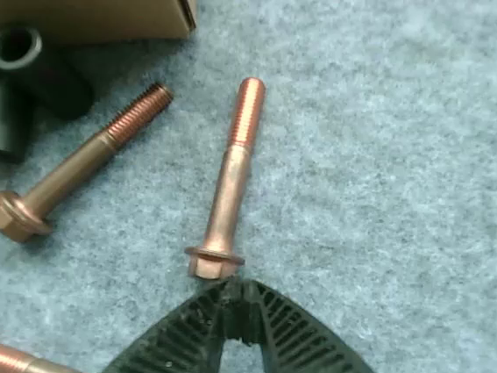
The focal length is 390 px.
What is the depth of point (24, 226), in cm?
13.2
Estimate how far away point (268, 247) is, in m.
0.139
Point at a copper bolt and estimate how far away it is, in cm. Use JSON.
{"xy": [213, 261], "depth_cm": 12.5}
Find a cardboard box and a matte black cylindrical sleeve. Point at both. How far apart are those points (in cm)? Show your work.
Cardboard box: at (65, 21), depth ≈ 13.8 cm
Matte black cylindrical sleeve: at (18, 52), depth ≈ 12.9 cm
Gap in the image plane ≈ 1.8 cm
Depth gap = 13.8 - 12.9 = 0.9 cm
Total distance = sqrt(gap in the image plane^2 + depth gap^2) = sqrt(1.8^2 + 0.9^2) = 2.0 cm
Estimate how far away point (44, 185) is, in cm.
13.6
